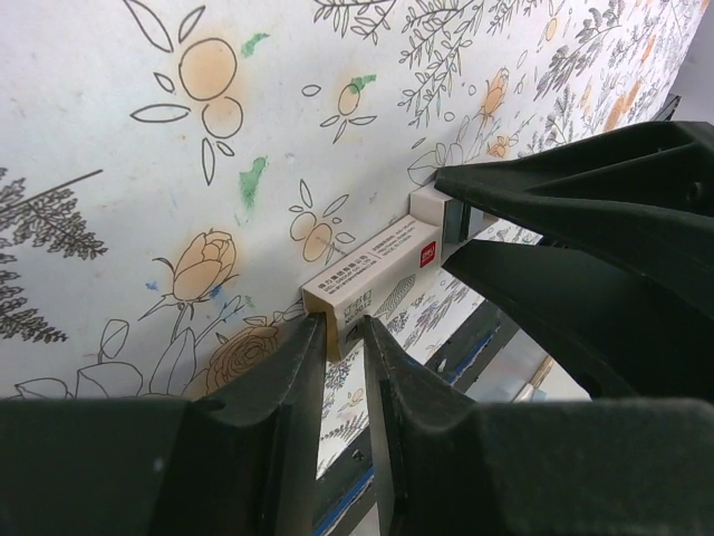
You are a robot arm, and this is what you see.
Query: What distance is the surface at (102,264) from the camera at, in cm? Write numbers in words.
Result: Nine centimetres.
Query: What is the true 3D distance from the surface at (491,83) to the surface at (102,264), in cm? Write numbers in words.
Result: Sixteen centimetres.
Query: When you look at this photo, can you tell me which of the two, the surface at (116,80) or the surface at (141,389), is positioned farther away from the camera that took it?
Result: The surface at (141,389).
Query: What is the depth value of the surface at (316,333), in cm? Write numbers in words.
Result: Twelve centimetres.
